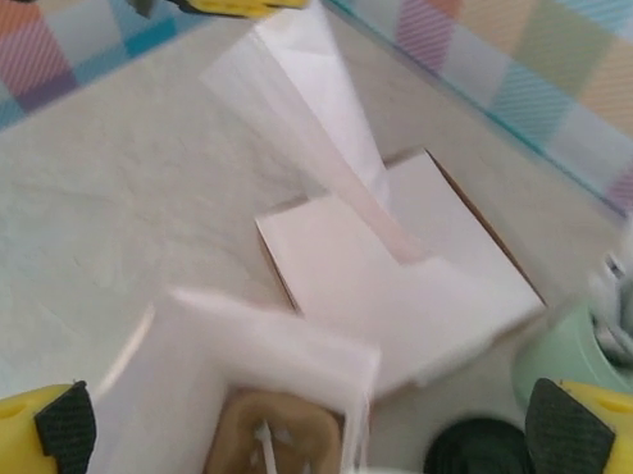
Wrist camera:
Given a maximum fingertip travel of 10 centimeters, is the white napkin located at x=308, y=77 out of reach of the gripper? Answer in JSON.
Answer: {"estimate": true}
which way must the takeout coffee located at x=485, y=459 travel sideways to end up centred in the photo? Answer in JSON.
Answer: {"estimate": "left"}
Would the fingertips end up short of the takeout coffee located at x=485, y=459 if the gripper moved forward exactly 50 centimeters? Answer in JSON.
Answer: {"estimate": false}
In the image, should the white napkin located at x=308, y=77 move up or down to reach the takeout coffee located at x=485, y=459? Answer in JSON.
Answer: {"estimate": "down"}
